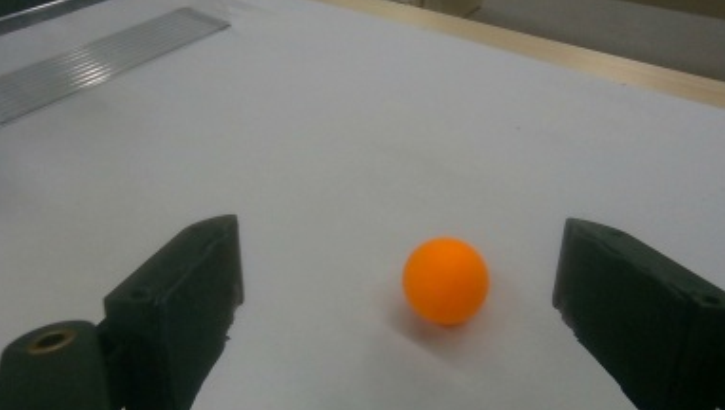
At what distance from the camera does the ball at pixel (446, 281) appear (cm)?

18.5

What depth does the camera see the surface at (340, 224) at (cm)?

25.3

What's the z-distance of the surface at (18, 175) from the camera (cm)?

29.3

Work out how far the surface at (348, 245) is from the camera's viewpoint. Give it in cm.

24.1

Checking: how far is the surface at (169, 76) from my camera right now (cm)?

39.2

